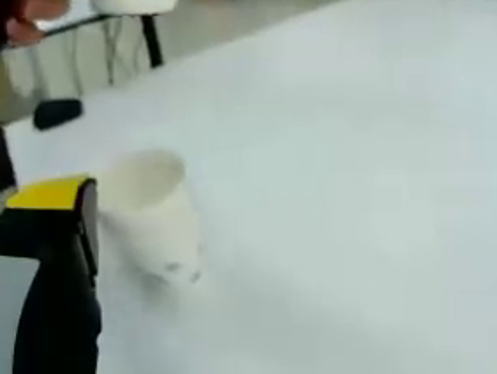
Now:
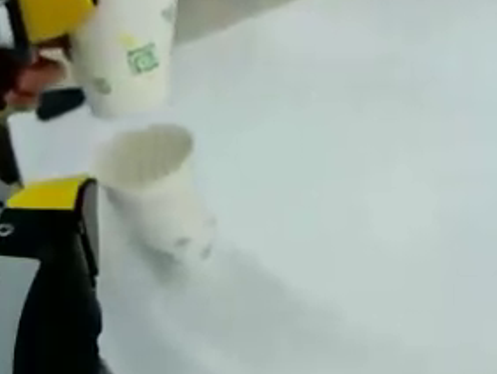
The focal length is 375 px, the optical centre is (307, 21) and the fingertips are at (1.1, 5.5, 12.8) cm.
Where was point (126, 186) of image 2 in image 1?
[118, 207]
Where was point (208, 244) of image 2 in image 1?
[198, 269]
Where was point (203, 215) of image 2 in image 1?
[194, 240]
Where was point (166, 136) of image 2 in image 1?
[157, 162]
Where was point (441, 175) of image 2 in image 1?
[439, 195]
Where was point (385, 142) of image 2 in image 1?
[382, 164]
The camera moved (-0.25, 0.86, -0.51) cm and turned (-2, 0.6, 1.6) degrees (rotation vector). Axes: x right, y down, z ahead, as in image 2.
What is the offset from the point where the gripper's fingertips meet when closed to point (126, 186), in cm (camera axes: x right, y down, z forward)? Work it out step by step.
Match in image 1: (118, 207)
Lens distortion: too large to triangulate
Estimated depth ≈ 19.2 cm
Right of the camera ≈ -11.0 cm
Down from the camera ≈ 10.0 cm
From the fingertips = (right, down, depth) − fingertips = (-11.0, 10.0, 19.2) − (1.1, 5.5, 12.8) = (-12.1, 4.5, 6.4) cm
Would the fingertips close on that exact spot? no
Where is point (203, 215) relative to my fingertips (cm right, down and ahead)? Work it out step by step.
Match in image 1: (194, 240)
Lens distortion: too large to triangulate
Estimated depth ≈ 22.9 cm
Right of the camera ≈ -7.3 cm
Down from the camera ≈ 13.5 cm
From the fingertips = (right, down, depth) − fingertips = (-7.3, 13.5, 22.9) − (1.1, 5.5, 12.8) = (-8.4, 8.0, 10.1) cm
Would the fingertips close on that exact spot? no
